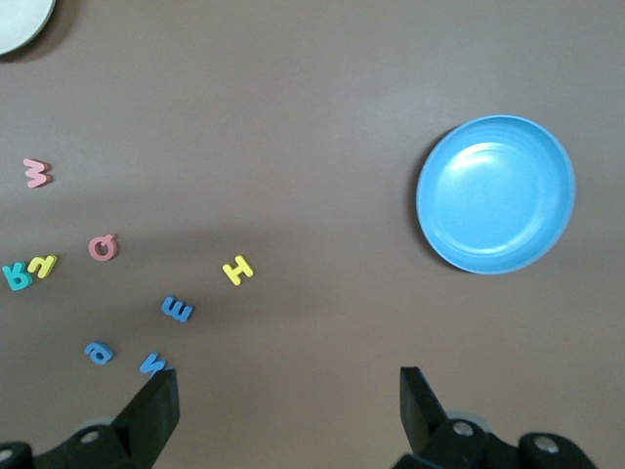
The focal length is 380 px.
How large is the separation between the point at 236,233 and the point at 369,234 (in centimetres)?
17.2

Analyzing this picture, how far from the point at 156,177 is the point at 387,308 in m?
0.34

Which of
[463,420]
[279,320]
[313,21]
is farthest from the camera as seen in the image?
[279,320]

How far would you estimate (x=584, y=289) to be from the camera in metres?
0.51

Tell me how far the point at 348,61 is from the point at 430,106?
11.5cm

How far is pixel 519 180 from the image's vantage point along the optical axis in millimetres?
481

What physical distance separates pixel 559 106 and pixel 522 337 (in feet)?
1.01

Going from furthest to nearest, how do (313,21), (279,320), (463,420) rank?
1. (279,320)
2. (313,21)
3. (463,420)

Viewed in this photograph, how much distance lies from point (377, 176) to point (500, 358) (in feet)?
1.01

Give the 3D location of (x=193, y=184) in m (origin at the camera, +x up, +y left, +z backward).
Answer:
(0.066, 0.153, -0.478)

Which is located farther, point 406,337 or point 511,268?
point 406,337

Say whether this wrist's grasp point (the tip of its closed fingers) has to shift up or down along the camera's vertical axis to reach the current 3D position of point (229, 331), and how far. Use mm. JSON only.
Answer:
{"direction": "down", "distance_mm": 70}

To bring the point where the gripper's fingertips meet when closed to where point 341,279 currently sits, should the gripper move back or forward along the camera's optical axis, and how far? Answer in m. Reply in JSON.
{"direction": "forward", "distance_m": 0.338}

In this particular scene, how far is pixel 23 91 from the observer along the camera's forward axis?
0.46 meters

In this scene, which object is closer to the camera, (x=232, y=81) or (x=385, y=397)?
(x=232, y=81)

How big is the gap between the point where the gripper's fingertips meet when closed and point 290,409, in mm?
414

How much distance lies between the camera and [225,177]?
0.48m

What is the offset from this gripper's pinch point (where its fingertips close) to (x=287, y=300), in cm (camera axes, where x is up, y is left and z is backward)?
(-2.6, 2.5, -34.1)

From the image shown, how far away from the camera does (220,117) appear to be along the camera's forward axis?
0.47 metres

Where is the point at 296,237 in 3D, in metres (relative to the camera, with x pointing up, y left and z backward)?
(-0.002, 0.024, -0.491)

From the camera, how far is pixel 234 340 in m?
0.51

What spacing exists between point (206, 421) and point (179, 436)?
0.05 m

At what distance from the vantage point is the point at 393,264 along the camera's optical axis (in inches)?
19.68

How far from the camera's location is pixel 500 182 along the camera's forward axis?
0.48m

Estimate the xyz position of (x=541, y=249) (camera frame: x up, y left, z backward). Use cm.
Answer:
(-1.7, -28.8, -47.6)

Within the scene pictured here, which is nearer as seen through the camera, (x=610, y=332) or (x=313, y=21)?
(x=313, y=21)

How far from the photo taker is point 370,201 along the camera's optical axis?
1.594 feet
